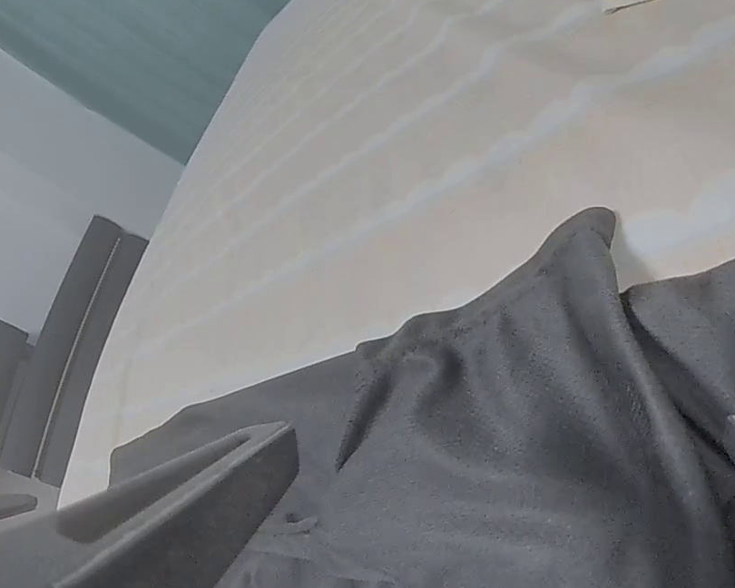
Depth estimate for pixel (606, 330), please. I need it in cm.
The camera is 12.6 centimeters from pixel (606, 330).
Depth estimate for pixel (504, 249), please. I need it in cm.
The camera is 18.7 centimeters from pixel (504, 249).
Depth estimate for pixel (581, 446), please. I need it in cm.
The camera is 12.3 centimeters from pixel (581, 446).
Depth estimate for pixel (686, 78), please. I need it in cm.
The camera is 13.8 centimeters from pixel (686, 78).
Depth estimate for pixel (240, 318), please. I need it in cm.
The camera is 38.6 centimeters from pixel (240, 318).
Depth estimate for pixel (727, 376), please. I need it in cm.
The camera is 9.5 centimeters from pixel (727, 376).
